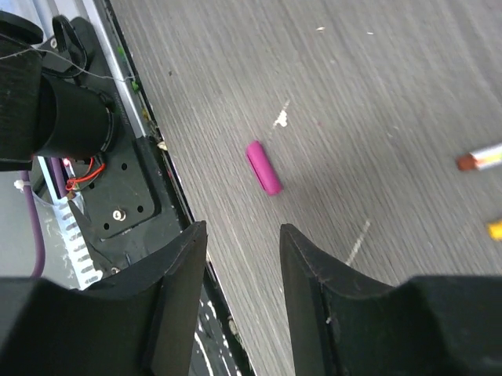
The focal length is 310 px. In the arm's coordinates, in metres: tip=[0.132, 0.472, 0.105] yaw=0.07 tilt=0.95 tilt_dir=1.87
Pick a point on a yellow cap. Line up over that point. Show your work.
Yellow cap: at (494, 227)
Going straight down, the gripper lands at: (279, 219)
Offset right in the picture ≈ 0.134 m
Offset up in the picture ≈ -0.002 m
Picture right, in the arm's axes = (cos(yaw), sin(yaw)) = (cos(0.07), sin(0.07)) = (0.998, 0.070)
Picture up, in the arm's axes = (-sin(yaw), cos(yaw)) = (-0.070, 0.998)
Move = offset right × picture right + offset up × picture up = 0.134 × (0.998, 0.070) + (-0.002) × (-0.070, 0.998) = (0.134, 0.007) m
Goal = tip + move = (0.132, 0.472) + (0.134, 0.007) = (0.266, 0.479) m
Length of the move = √(0.134² + 0.007²) = 0.134 m
Lined up to begin with (within 0.02 m)? 0.134 ≥ 0.02, so no
